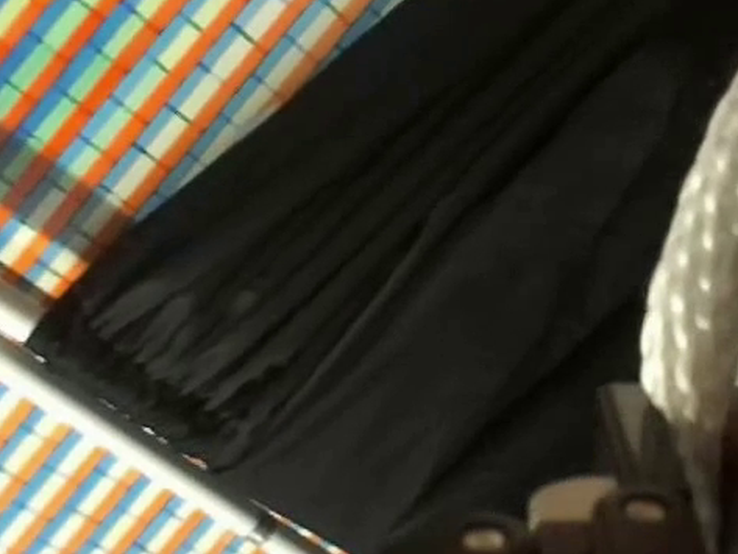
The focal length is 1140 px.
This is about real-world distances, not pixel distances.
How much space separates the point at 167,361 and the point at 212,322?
0.054 m

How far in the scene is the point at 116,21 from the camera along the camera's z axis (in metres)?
0.995

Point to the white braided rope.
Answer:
(729, 205)

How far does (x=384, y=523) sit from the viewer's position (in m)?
1.034

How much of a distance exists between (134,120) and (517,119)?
0.343 m

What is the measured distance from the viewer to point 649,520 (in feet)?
0.402

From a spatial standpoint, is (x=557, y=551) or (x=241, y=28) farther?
(x=241, y=28)

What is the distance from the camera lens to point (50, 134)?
1029 millimetres

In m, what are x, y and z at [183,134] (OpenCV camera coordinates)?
(-0.162, -0.125, 1.036)

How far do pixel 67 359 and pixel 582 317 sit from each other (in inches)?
17.91

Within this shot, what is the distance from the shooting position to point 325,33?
1.018 meters

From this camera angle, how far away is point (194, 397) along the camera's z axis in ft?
3.349

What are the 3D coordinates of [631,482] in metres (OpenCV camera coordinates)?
(0.033, 0.026, 0.139)

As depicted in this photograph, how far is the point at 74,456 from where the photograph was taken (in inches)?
45.52

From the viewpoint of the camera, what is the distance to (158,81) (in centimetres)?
101.7

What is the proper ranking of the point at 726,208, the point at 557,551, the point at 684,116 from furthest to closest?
the point at 684,116 > the point at 726,208 > the point at 557,551

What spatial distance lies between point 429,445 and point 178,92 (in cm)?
37.9

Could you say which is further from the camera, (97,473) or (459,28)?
(97,473)
